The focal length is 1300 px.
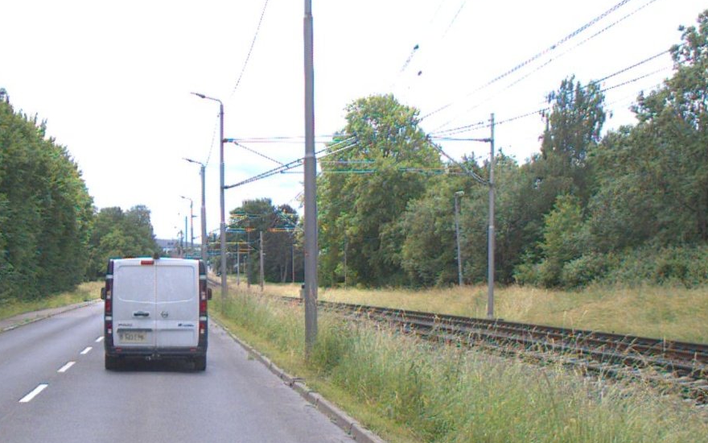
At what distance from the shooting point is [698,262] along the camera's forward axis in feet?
214

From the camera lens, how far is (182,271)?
22.1 meters

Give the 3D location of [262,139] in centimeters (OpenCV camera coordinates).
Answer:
(-393, -334, 5599)

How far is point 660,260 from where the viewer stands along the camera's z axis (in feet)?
220

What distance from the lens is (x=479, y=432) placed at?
1104 cm

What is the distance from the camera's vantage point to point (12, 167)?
7457 cm

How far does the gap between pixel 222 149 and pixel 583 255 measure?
2814 cm

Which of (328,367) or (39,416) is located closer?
(39,416)

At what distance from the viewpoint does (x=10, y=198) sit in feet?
236

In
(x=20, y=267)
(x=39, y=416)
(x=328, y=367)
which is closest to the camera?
(x=39, y=416)

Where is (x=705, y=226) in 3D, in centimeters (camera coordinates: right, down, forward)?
(1850, 33, 7152)

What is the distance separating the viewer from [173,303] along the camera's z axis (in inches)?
864

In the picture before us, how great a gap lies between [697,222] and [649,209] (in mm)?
7187

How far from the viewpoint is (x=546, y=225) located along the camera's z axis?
79562 millimetres

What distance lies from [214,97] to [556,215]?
30712mm

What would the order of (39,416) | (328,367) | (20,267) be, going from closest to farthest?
(39,416) → (328,367) → (20,267)

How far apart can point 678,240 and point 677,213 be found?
139 cm

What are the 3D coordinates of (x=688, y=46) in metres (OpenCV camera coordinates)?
(17.77, -8.88, 72.87)

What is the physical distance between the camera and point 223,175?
55080mm

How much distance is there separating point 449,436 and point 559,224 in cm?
6787

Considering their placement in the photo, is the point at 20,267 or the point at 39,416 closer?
the point at 39,416

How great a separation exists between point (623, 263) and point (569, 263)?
4.32m
